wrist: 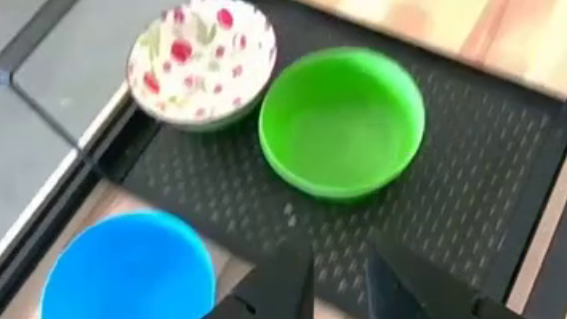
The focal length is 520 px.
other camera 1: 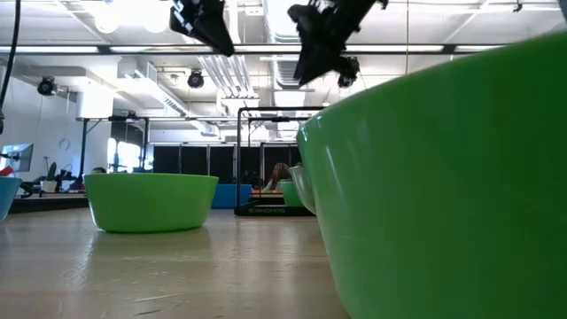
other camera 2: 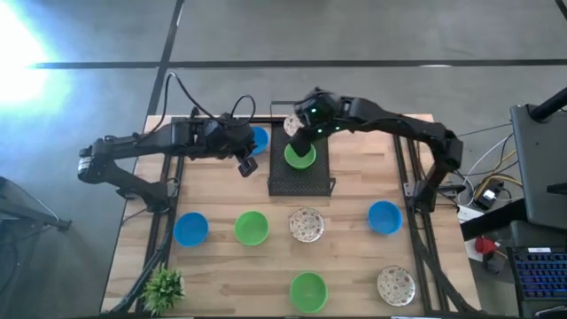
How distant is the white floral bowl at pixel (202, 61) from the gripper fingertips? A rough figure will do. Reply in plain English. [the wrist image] It's 36 cm.
